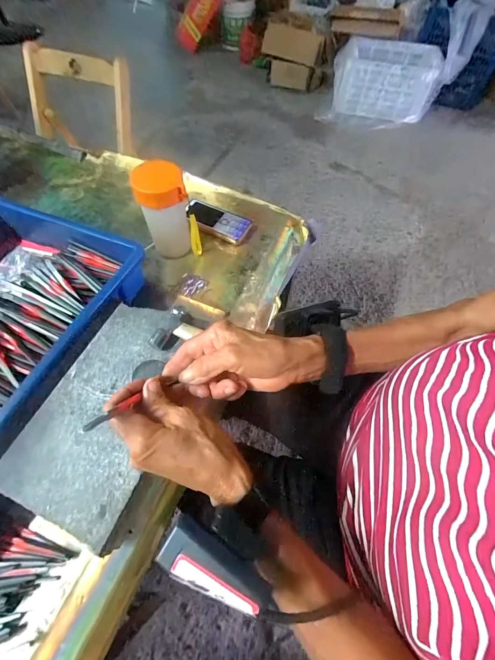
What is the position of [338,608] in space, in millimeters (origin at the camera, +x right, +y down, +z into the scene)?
(59, 180, 197)

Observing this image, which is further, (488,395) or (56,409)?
(56,409)

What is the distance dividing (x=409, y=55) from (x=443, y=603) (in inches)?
93.44

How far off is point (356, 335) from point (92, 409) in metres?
0.283

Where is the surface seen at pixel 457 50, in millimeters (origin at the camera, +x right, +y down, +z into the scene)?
(1088, -1451, 1582)

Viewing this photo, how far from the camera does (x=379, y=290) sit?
116.2 cm

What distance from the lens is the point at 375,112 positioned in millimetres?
1691

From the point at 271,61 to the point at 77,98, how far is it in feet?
4.584

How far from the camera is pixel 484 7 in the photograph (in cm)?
152.5

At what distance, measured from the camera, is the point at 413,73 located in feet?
5.342

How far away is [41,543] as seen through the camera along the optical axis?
30.4 cm

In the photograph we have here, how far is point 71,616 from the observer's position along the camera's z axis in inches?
11.15

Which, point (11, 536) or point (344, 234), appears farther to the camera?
point (344, 234)

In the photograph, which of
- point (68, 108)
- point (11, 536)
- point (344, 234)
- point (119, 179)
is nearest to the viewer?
point (11, 536)

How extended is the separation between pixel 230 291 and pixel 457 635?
41.6cm

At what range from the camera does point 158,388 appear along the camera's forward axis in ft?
0.840

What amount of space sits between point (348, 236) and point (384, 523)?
123.7 centimetres

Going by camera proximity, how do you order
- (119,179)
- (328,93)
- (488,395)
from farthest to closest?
(328,93)
(119,179)
(488,395)

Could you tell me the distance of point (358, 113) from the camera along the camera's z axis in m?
1.709

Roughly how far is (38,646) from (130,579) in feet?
0.268

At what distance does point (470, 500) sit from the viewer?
18.6cm

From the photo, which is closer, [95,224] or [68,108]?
[95,224]

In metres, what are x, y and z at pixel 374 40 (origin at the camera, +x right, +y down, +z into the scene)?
(0.707, -1.613, 1.702)
